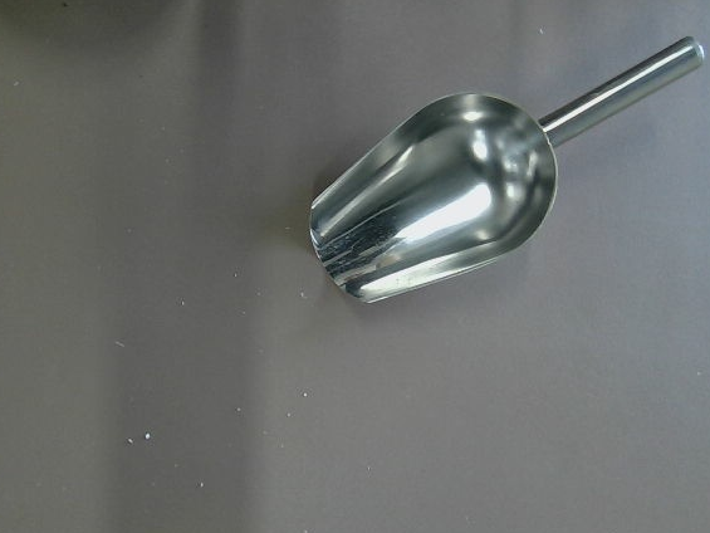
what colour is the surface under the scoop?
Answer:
greyish brown
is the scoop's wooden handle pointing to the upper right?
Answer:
the handle is metal, not wooden
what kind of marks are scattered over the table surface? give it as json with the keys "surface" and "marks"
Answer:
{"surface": "table", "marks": "small white specks"}
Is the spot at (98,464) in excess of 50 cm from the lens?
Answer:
No.
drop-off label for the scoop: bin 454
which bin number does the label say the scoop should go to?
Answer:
the label says the scoop should go to bin 454.
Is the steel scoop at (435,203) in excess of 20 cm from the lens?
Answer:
Yes.
